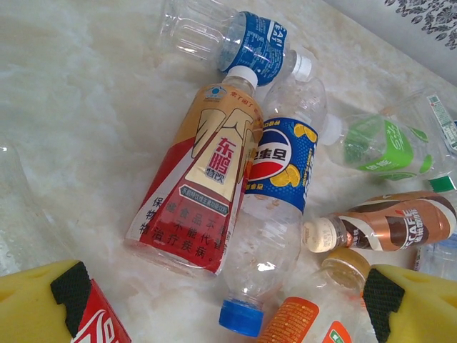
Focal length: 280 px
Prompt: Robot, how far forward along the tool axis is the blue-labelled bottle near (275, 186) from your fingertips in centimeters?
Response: 12.2

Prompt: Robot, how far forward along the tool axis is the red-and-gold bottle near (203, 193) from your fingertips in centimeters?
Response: 8.8

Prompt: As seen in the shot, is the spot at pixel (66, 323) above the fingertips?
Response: no

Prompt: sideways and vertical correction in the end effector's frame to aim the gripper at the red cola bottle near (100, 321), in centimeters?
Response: 6.7 to the left; 6.5 down

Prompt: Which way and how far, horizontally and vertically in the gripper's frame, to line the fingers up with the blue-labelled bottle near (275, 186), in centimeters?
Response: 3.8 to the right; 3.2 down

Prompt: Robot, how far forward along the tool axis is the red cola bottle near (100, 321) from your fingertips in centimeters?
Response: 3.0

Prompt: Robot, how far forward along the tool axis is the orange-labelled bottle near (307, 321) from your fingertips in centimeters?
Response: 6.6

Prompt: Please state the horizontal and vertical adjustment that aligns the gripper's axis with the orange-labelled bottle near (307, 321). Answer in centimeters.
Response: 5.9 to the right; 11.3 down

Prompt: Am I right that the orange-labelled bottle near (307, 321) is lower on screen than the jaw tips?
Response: yes

